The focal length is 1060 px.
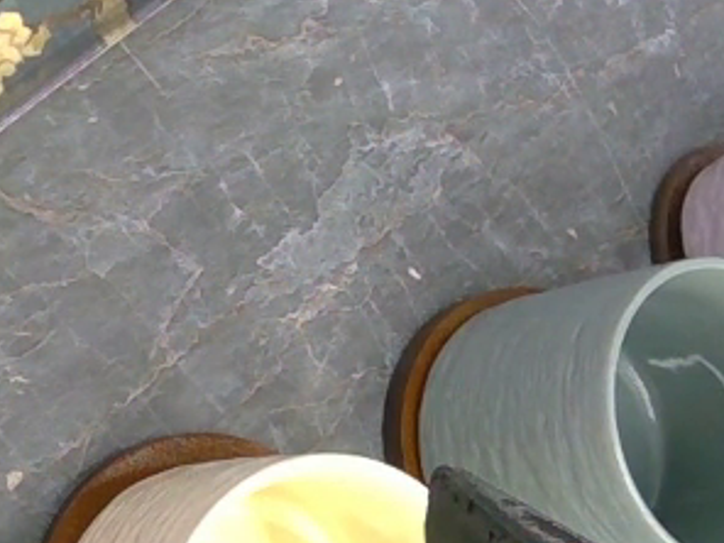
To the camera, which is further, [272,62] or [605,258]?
[605,258]

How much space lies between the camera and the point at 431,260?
0.399m

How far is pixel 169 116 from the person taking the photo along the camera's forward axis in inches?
14.24

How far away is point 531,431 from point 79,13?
19.6 cm

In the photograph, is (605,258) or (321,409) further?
(605,258)

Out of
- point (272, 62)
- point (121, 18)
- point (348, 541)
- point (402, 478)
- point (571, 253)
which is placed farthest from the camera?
point (571, 253)

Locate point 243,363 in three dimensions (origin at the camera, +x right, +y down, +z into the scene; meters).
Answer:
(-0.040, 0.031, 0.354)

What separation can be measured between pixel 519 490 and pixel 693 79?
22.9 centimetres

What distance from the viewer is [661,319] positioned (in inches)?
13.87

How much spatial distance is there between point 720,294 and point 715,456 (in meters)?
0.058

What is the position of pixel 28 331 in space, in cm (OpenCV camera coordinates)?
(-10.5, 1.8, 32.1)

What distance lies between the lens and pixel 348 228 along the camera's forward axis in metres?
0.386

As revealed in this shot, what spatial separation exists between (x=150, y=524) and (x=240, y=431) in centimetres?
8.6

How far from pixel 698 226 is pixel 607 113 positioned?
5.6 centimetres

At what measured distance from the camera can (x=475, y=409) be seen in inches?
13.47

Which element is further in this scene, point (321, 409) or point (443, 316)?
point (443, 316)

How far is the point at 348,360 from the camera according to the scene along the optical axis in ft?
1.227

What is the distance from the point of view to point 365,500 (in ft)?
0.930

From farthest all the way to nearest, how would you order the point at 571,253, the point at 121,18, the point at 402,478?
the point at 571,253
the point at 121,18
the point at 402,478

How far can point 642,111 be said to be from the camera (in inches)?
18.22

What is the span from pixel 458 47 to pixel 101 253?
16.6 centimetres

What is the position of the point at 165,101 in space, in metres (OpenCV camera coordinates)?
(-0.068, -0.058, 0.362)

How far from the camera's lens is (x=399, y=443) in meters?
0.367
